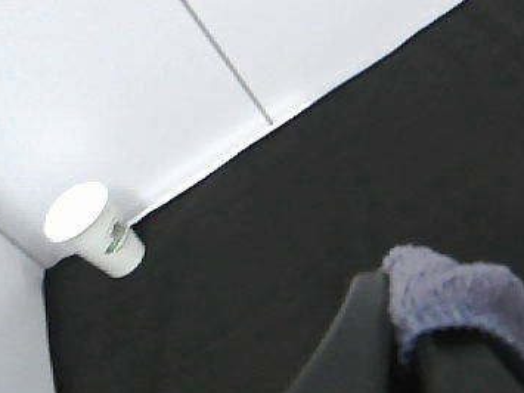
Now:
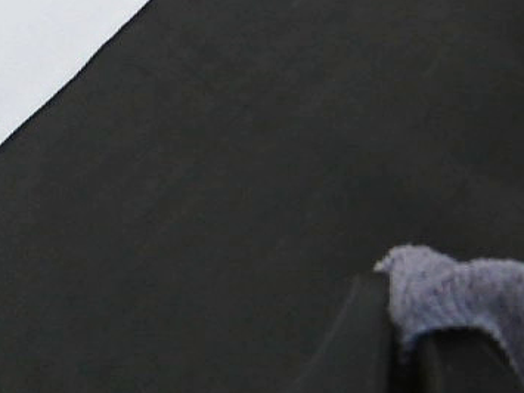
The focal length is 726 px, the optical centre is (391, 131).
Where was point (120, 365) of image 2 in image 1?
hidden
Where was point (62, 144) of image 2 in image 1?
[374, 105]
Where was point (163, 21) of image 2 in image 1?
[476, 18]
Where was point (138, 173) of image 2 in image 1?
[439, 142]
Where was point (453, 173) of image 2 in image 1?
out of view
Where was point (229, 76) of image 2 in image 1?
out of view
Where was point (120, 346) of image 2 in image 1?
hidden
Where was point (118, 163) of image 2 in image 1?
[422, 130]
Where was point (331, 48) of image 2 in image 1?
out of view
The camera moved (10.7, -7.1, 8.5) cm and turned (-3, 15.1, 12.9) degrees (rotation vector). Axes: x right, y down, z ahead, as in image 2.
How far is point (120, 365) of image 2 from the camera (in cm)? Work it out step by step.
In image 1: hidden, so can't triangulate
Depth by eye ≈ 71.3 cm
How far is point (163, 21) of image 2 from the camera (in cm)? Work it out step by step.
In image 1: (476, 18)
Lens distortion: small
With the camera's turn undone = (476, 18) rotated by (3, -15.1, -12.9) degrees = (253, -17)
Parallax in x = 253 - 163 = 90 px
Pixels from centre = 253 - 391 = -138 px
Depth = (focal length × move right - pixels from centre × move ahead) / parallax = (726 × 10.7 - (-138) × 8.5) / 90 = (7768.2 - (-1173)) / 90 = 8941.2 / 90 = 99.3 cm
